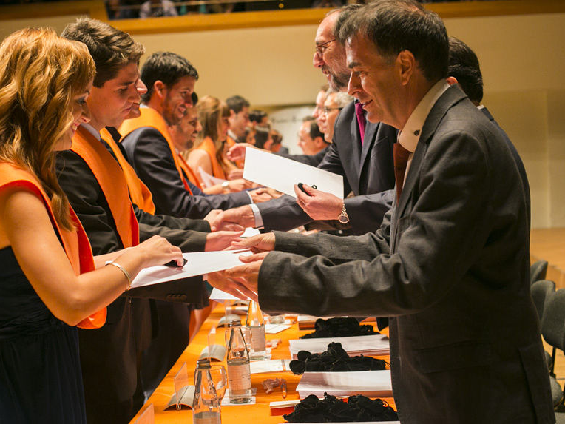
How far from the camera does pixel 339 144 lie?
127 inches

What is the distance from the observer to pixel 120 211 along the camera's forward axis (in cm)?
224

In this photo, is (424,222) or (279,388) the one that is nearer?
(424,222)

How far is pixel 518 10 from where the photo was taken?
9.99m

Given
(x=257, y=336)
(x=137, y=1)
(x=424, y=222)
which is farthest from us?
(x=137, y=1)

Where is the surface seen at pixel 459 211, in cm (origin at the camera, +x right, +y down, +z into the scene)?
(34, 0, 126)

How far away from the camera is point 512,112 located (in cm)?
1129

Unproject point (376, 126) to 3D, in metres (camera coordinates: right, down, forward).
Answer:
(0.40, -0.36, 2.80)

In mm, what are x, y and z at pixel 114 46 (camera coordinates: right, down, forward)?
(-602, -595, 2348)

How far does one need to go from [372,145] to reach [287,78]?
772 centimetres

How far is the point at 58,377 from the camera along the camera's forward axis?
5.27 ft

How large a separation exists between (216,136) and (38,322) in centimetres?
462

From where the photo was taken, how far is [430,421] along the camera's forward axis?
138 cm

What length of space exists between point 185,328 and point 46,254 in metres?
2.15

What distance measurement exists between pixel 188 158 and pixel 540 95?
7564 millimetres

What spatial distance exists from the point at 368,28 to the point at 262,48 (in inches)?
352

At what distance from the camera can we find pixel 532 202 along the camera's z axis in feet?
37.6

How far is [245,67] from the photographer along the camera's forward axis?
1018 cm

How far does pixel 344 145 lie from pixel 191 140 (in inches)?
71.3

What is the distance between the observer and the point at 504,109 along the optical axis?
444 inches

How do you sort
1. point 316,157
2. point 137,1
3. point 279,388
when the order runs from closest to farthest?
point 279,388, point 316,157, point 137,1

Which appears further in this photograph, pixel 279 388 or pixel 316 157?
pixel 316 157

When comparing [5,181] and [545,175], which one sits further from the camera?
[545,175]
